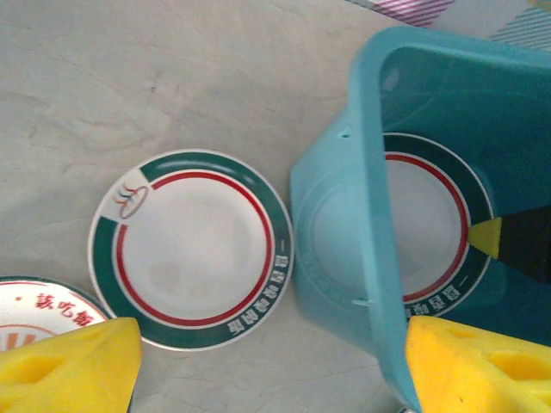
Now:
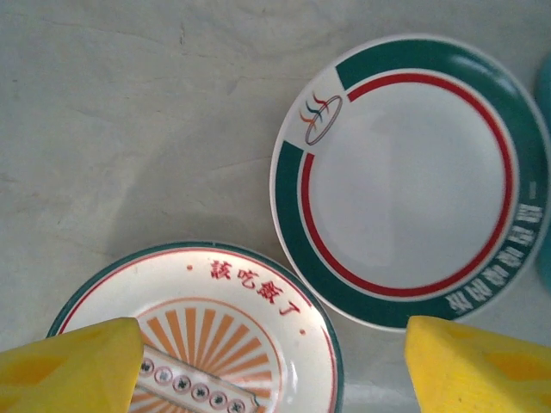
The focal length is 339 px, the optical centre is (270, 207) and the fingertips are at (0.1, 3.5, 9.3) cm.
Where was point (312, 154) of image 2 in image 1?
[125, 225]
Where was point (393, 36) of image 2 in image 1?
[184, 149]
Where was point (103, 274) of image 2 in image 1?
out of view
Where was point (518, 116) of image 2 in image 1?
[268, 199]
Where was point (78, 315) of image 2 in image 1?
out of view
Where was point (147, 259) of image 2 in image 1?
out of view
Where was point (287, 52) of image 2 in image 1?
[111, 148]
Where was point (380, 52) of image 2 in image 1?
[175, 158]
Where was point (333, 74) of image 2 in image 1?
[139, 172]
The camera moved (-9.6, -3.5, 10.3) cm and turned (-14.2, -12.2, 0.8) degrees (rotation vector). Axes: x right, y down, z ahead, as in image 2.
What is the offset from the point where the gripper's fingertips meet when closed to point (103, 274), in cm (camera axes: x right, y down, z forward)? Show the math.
Match in image 1: out of view, so can't triangulate
Depth by eye ≈ 19.0 cm
Right of the camera = (x - centre x) * depth / focal length = (103 - 270) * 19.0 / 339 = -9.4 cm
Down from the camera = (y - centre y) * depth / focal length = (274 - 207) * 19.0 / 339 = 3.8 cm
Offset = (right, down, depth) - fingertips = (-9.4, 3.8, 19.0) - (0.1, 3.5, 9.3) = (-9.5, 0.3, 9.7) cm
If I closed now, would that point be between the fingertips? no
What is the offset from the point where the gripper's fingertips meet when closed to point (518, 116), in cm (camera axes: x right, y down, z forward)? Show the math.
Match in image 1: (268, 199)
Lens distortion: small
With the camera's turn undone = (268, 199) rotated by (14.2, 12.2, -0.8) degrees = (342, 111)
Parallax in x = 342 - 518 = -176 px
Pixels from centre = 342 - 270 = 72 px
Depth = (focal length * move right - pixels from centre * move ahead) / parallax = (339 * (-9.6) - 72 * 10.3) / (-176) = (-3254.4 - 741.6) / (-176) = -3996 / (-176) = 22.7 cm
Right of the camera ≈ 16.8 cm
Down from the camera ≈ -6.2 cm
Offset = (right, down, depth) - fingertips = (16.8, -6.2, 22.7) - (0.1, 3.5, 9.3) = (16.7, -9.7, 13.4) cm
If I closed now, would that point be between the fingertips? no
